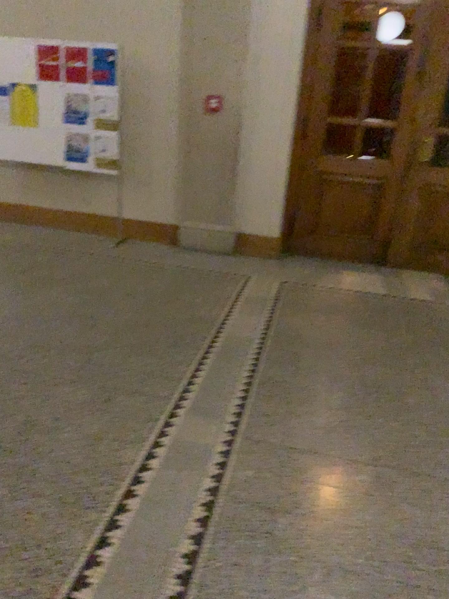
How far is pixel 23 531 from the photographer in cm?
171

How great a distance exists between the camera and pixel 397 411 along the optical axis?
2654 mm

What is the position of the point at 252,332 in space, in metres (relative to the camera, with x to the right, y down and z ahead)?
(0.20, 0.28, 3.47)

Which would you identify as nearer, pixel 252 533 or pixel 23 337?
pixel 252 533

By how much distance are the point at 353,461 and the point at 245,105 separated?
377cm

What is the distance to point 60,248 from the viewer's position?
492cm

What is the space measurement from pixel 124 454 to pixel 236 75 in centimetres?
391

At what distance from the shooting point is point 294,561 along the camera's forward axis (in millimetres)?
1696

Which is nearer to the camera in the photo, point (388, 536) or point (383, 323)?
point (388, 536)

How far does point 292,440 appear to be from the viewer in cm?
234

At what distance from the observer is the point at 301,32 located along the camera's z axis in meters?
4.61

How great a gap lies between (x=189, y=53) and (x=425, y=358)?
3.52 m

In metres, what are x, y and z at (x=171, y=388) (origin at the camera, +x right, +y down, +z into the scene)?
(-0.29, 0.52, 2.68)

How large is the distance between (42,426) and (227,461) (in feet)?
2.83

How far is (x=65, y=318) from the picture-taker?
11.2 ft

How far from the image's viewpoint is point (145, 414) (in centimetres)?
244

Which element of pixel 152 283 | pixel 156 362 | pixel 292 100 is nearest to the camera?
pixel 156 362

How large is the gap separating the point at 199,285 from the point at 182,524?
2662 millimetres

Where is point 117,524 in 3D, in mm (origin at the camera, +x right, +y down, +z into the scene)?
(-382, 827, 1773)

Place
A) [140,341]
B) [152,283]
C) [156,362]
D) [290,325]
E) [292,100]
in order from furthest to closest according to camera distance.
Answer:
[292,100], [152,283], [290,325], [140,341], [156,362]

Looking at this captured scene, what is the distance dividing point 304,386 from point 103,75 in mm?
3748

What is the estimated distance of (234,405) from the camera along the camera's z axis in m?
2.59

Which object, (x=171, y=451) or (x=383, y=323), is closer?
(x=171, y=451)
